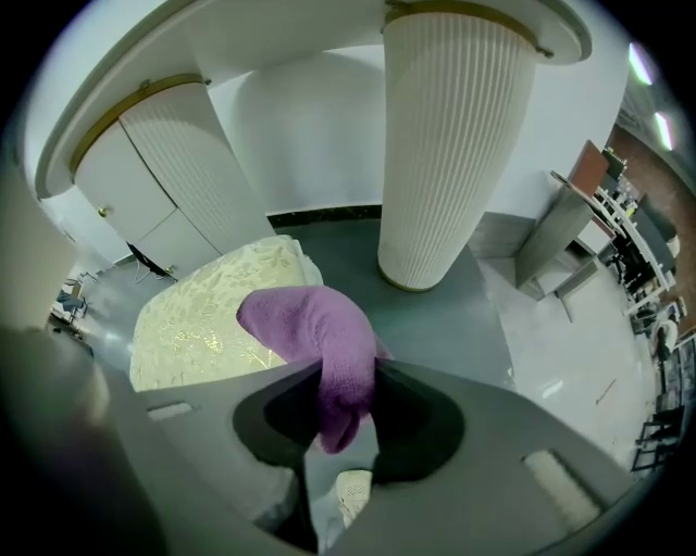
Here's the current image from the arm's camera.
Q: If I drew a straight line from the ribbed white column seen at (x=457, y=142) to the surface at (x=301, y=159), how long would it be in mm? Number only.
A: 597
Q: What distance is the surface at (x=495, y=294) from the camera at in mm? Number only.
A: 835
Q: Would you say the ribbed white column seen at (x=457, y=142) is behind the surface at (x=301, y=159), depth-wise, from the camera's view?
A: No.
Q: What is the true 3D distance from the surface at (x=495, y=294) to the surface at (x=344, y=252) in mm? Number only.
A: 989
